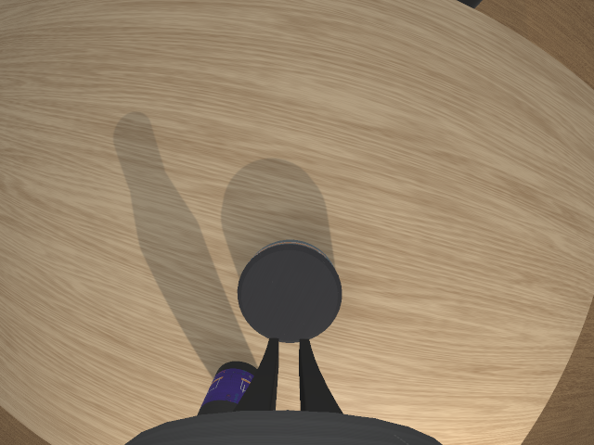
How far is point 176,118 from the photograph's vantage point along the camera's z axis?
0.839 feet

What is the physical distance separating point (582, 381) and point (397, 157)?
74.30 inches

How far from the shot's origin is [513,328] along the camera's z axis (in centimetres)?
27.2

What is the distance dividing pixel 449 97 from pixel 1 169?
0.55 m

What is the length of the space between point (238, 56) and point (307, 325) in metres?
0.25

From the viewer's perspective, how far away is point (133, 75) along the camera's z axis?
252 millimetres

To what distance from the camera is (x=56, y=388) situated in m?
0.28

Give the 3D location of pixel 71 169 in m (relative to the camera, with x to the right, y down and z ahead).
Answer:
(-0.244, -0.058, 0.259)

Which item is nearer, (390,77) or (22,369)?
(390,77)

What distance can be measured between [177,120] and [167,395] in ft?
0.96

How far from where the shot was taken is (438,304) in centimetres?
26.9

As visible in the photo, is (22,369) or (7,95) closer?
(7,95)

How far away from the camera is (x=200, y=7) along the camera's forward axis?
0.25 meters

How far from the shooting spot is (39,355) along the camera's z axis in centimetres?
27.6

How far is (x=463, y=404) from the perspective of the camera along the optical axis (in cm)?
27.9

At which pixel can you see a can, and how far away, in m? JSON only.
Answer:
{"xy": [290, 291], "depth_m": 0.232}

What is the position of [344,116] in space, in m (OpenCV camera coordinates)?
(0.043, -0.095, 0.256)
